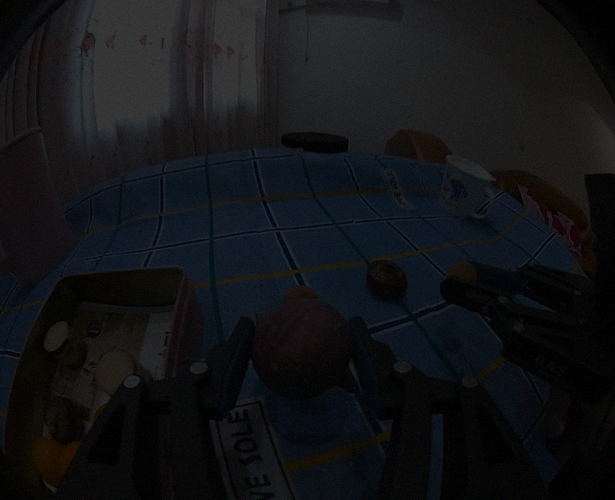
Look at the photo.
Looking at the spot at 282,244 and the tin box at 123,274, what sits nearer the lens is the tin box at 123,274.
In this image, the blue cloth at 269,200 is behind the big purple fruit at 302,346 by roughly 25 centimeters.
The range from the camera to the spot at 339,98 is 196 centimeters.
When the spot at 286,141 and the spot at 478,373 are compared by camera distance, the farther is the spot at 286,141.
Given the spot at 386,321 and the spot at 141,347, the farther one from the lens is the spot at 386,321.
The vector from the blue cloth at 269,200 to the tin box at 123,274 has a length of 23 centimeters.
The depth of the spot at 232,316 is 18 centimeters.
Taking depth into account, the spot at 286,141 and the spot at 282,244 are 191 centimeters apart.
